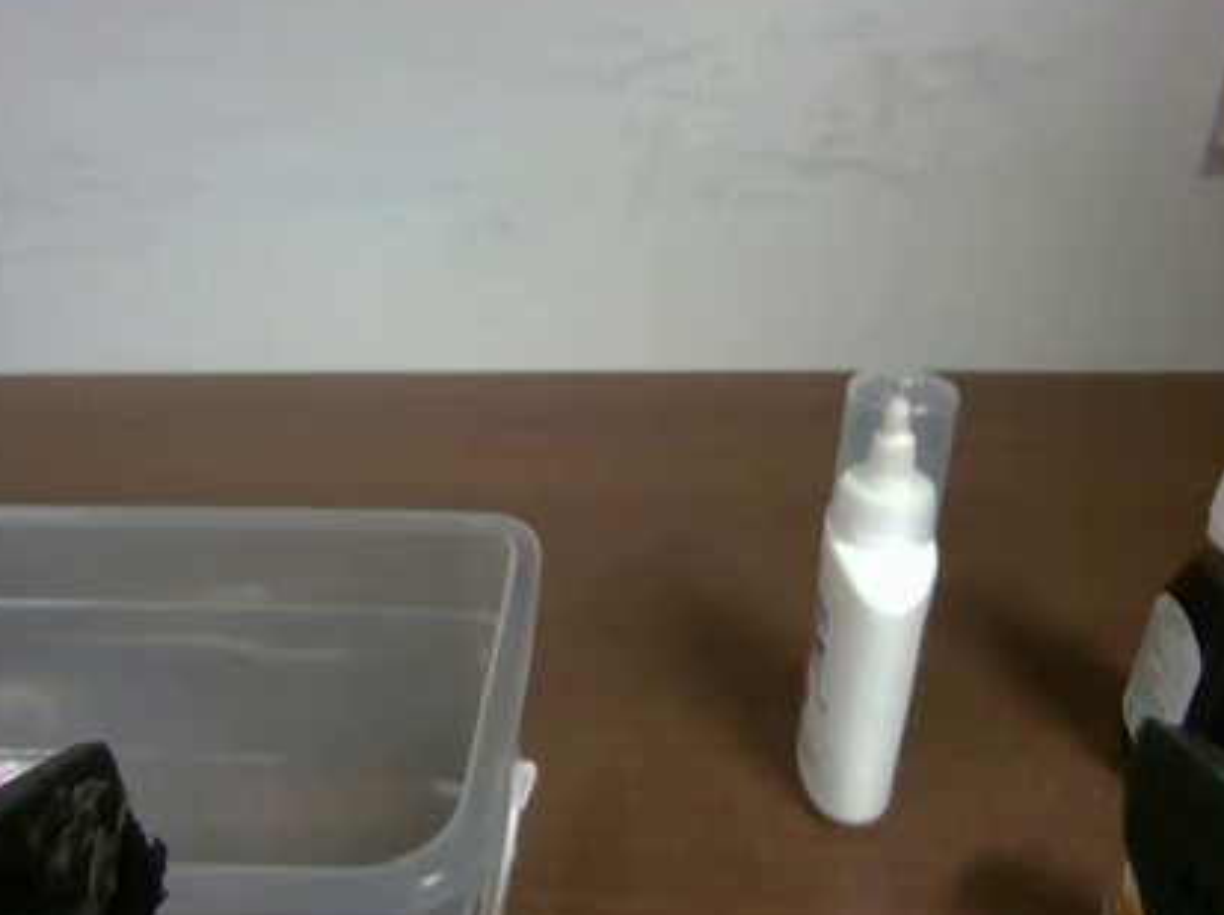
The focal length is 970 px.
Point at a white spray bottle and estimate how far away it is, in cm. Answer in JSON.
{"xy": [881, 516], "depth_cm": 25.9}
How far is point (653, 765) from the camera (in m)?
0.33
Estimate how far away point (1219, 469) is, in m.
0.50
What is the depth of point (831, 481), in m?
0.50
